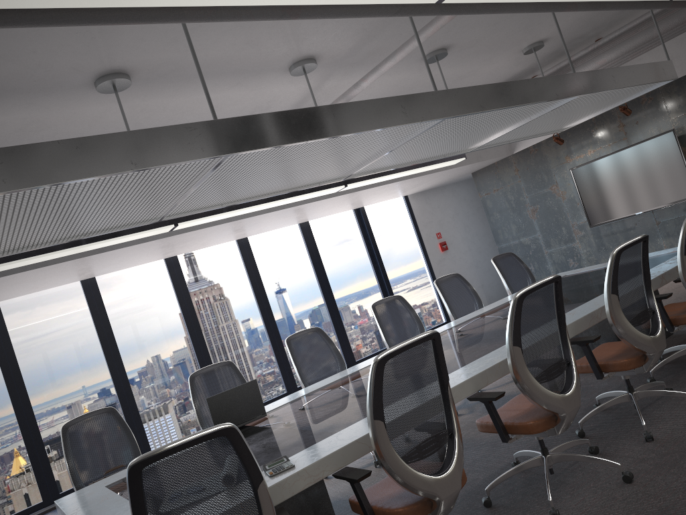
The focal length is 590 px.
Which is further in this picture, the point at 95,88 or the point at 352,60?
the point at 352,60

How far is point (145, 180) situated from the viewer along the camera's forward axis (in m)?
3.10

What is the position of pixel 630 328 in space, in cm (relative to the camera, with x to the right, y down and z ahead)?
(175, 43, 362)

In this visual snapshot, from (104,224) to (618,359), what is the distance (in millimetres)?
3362

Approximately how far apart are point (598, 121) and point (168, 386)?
715cm

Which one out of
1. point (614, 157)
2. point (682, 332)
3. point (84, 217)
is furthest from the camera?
point (614, 157)

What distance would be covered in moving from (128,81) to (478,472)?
3609 millimetres

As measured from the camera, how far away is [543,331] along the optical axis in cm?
328

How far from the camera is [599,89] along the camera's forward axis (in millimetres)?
5032

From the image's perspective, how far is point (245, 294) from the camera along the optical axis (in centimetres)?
899

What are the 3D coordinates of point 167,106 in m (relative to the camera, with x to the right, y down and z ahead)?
(-1.49, -1.28, 5.04)

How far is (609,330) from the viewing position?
5145mm

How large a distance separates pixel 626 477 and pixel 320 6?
9.50 ft

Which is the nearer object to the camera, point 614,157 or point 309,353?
point 309,353

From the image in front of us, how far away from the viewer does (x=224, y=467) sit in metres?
2.19

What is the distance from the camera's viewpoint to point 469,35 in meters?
5.84

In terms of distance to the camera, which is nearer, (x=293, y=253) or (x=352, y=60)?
(x=352, y=60)

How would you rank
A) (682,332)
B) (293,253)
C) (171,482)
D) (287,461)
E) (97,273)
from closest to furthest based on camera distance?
(171,482) → (287,461) → (682,332) → (97,273) → (293,253)

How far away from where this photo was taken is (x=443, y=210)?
11388 millimetres

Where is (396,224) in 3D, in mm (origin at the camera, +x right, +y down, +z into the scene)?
(976, -600, 10751)

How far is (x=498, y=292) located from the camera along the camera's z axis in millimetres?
11717

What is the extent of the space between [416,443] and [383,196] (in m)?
7.18

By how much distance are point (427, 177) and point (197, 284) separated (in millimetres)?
3788
